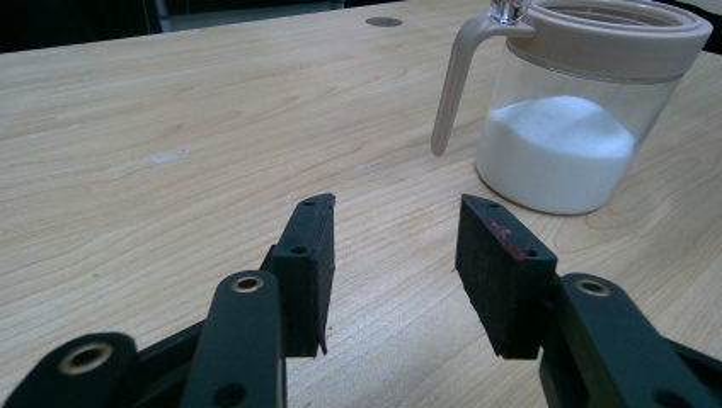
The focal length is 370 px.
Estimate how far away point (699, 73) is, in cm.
37.3
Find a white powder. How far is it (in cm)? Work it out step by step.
Position in the image: (555, 155)
Edge pixels: (540, 210), (570, 98)
Span in pixels = √((570 − 540)² + (210 − 98)²) = 116 px
True span ≈ 6.0 cm
Distance = focal length × true span ÷ span in pixels = 370 × 6.0 ÷ 116 = 19.1 cm
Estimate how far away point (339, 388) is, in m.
0.127
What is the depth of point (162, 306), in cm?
15.0
